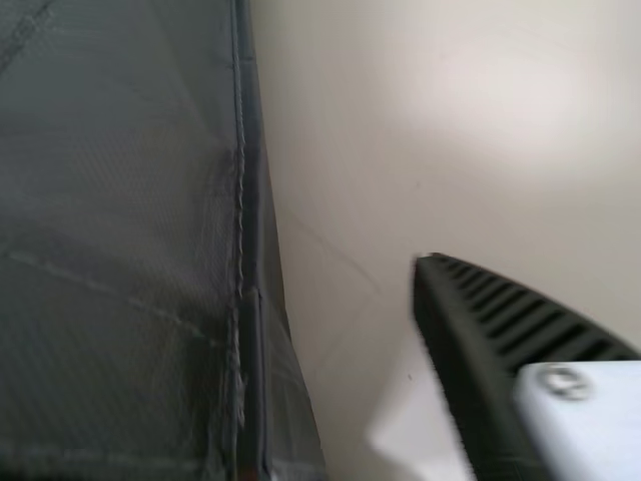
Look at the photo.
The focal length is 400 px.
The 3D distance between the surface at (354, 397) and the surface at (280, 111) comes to 0.142m.
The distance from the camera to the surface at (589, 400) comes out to 0.058m.
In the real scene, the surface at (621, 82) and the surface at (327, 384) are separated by 0.140m, point to point.
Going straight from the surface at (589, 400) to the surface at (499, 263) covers 0.071m.
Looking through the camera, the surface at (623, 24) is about 0.125m away.
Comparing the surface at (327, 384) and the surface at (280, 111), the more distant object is the surface at (280, 111).
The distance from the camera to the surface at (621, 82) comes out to 0.120m.
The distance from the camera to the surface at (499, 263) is 0.126m.
